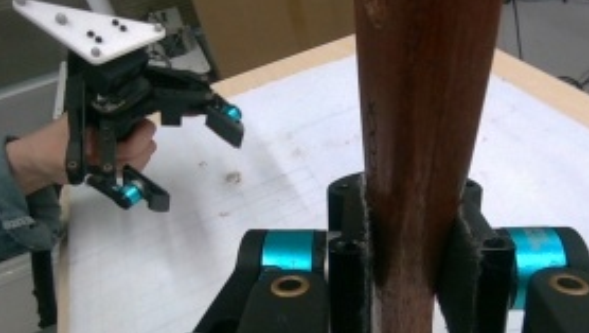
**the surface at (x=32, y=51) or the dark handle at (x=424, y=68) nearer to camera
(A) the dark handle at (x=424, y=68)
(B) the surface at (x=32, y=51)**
A

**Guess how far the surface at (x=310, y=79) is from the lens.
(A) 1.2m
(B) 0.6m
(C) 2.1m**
B

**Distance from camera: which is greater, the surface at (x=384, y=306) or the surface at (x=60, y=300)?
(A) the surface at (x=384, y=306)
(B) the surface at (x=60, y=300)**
B

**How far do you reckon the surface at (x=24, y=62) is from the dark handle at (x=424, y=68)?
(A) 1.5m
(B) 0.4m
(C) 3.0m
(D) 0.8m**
C

